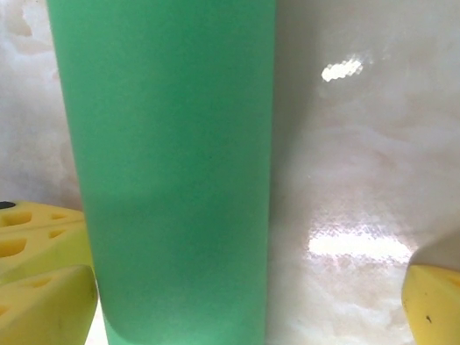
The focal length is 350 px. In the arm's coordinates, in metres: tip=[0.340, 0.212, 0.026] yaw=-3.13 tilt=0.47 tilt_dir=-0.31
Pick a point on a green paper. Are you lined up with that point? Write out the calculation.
Green paper: at (162, 22)
Where the gripper would land: (251, 281)
Offset right in the image ≈ -0.008 m
Offset up in the image ≈ 0.065 m
Image right, in the arm's axes = (cos(yaw), sin(yaw)) = (cos(-3.13), sin(-3.13)) = (-1.000, -0.012)
Image up, in the arm's axes = (-sin(yaw), cos(yaw)) = (0.012, -1.000)
Move = offset right × image right + offset up × image up = -0.008 × (-1.000, -0.012) + 0.065 × (0.012, -1.000) = (0.009, -0.065) m
Goal = tip + move = (0.340, 0.212) + (0.009, -0.065) = (0.349, 0.147) m
Length of the move = √(0.009² + (-0.065)²) = 0.066 m
Lined up (within 0.02 m)? 0.066 ≥ 0.02, so no
